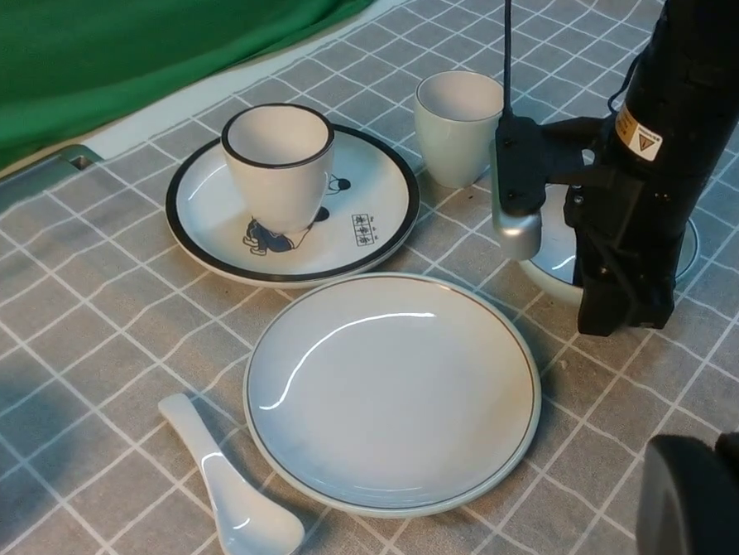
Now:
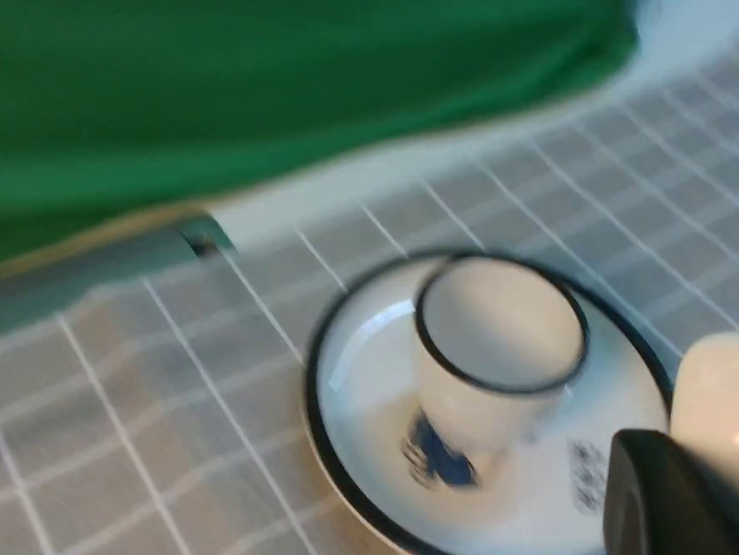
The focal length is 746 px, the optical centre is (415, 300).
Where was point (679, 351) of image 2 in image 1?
[420, 155]
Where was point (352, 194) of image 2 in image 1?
[183, 113]
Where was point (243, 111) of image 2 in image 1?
[87, 68]
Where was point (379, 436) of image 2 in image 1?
[225, 237]
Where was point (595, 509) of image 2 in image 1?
[369, 242]
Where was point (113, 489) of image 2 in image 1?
[53, 301]
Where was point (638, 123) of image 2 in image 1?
[388, 30]
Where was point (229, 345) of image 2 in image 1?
[113, 213]
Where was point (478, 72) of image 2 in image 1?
[261, 17]
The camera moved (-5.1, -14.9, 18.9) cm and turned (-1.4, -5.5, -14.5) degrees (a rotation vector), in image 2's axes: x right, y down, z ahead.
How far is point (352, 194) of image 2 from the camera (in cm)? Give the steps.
Same point in image 1: (183, 113)
Lens distortion: small
With the camera's turn undone = (183, 113) rotated by (1.4, 5.5, 14.5) degrees = (312, 55)
Disparity in y = 55 - 194 = -139 px
Pixels from centre = 55 - 300 = -245 px
Depth = (focal length * move down - pixels from centre * move ahead) / disparity = (746 * (-14.9) - (-245) * 18.9) / (-139) = (-11115.4 - (-4630.5)) / (-139) = -6484.9 / (-139) = 46.7 cm
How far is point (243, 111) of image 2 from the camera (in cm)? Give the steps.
Same point in image 1: (87, 68)
Lens distortion: small
With the camera's turn undone = (87, 68) rotated by (1.4, 5.5, 14.5) degrees = (234, -8)
Disparity in y = -8 - 111 = -119 px
Pixels from centre = -8 - 300 = -308 px
Depth = (focal length * move down - pixels from centre * move ahead) / disparity = (746 * (-14.9) - (-308) * 18.9) / (-119) = (-11115.4 - (-5821.2)) / (-119) = -5294.2 / (-119) = 44.5 cm
